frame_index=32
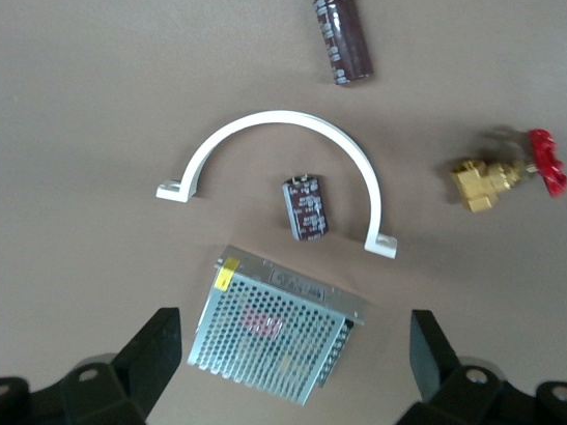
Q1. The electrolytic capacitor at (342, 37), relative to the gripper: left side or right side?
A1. Right.

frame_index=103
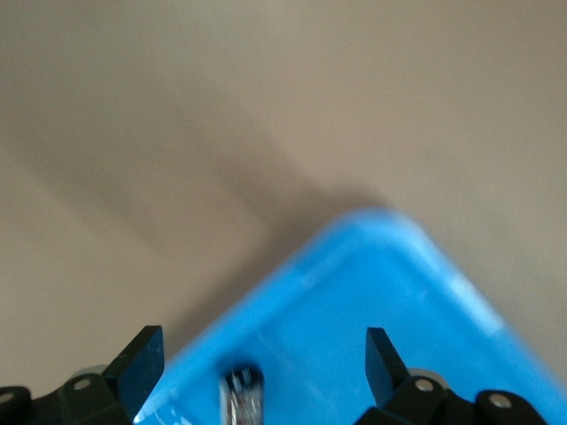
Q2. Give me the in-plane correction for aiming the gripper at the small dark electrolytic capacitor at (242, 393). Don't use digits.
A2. Left: two centimetres / down: six centimetres.

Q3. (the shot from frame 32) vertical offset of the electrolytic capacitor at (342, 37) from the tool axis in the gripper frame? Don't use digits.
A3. Up: fifteen centimetres.

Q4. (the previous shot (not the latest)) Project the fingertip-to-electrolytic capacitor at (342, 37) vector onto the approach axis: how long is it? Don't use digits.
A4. Thirteen centimetres.

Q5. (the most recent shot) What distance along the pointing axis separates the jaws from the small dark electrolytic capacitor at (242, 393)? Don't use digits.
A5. Five centimetres.

